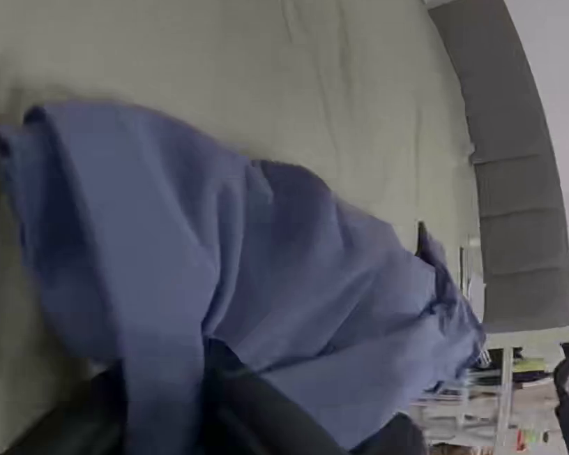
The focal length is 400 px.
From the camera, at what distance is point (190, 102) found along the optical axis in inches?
5.14

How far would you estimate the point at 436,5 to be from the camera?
1269 mm

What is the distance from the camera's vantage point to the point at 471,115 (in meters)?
1.150

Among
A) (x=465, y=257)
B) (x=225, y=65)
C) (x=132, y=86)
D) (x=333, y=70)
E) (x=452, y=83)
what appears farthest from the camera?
(x=452, y=83)

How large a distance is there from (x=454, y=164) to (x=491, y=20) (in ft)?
2.396

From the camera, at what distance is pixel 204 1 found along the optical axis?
0.139 m

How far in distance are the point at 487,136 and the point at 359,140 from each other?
103.4cm

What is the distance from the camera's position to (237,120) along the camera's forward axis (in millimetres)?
154

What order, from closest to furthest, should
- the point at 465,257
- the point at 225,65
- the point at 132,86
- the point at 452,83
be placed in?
the point at 132,86 → the point at 225,65 → the point at 465,257 → the point at 452,83

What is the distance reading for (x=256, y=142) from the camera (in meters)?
0.166

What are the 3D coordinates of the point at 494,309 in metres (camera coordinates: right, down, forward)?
(0.607, 0.240, 1.042)

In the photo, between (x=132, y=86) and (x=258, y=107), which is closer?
(x=132, y=86)

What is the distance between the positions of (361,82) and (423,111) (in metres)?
0.324

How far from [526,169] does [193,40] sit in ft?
3.931

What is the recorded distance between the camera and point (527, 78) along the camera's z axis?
3.563ft

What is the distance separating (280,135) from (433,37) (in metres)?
1.064

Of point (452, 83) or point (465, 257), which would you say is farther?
point (452, 83)

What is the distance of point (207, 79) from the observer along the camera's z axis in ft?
0.455

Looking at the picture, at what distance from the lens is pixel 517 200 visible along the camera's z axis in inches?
41.60

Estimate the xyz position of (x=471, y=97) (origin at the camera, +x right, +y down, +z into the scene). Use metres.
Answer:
(0.617, -0.387, 1.159)

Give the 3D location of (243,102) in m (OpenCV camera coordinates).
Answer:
(-0.016, -0.052, 0.159)

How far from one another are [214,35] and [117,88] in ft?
0.193

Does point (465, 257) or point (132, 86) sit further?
point (465, 257)
